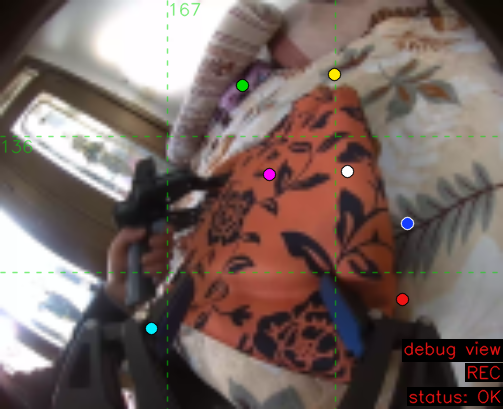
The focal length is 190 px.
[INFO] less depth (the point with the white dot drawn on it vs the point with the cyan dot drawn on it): point with the cyan dot drawn on it
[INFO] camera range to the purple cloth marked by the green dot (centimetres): 48.2
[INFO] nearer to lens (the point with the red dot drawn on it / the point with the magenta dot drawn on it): point with the red dot drawn on it
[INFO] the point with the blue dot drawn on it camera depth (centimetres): 10.8
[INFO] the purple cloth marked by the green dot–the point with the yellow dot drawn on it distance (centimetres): 31.4
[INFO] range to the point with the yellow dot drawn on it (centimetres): 27.1
